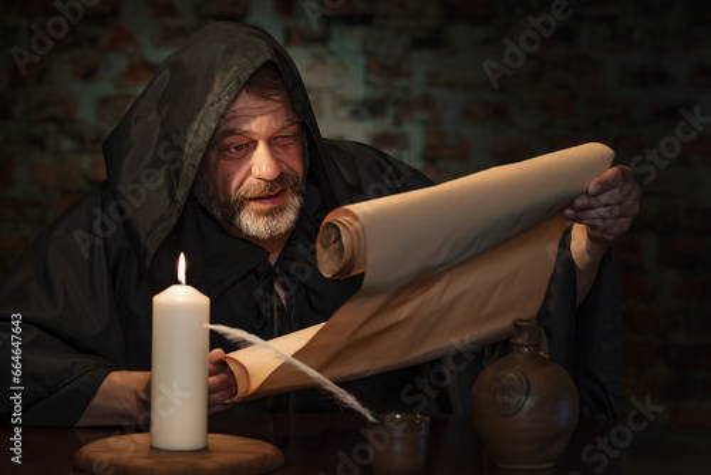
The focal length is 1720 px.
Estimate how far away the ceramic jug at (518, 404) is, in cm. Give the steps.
Opposite edges: (525, 318), (525, 471)
Actual size ~ 18.3 cm
Size in pixels = 471 - 318 = 153 px
Depth = focal length * actual size / size in pixels = 1720 * 18.3 / 153 = 205.7 cm
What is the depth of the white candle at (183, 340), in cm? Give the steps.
Opposite edges: (182, 252), (178, 450)
Actual size ~ 23.1 cm
Size in pixels = sqrt((182 - 178)**2 + (450 - 252)**2) = 198 px
Depth = focal length * actual size / size in pixels = 1720 * 23.1 / 198 = 200.7 cm
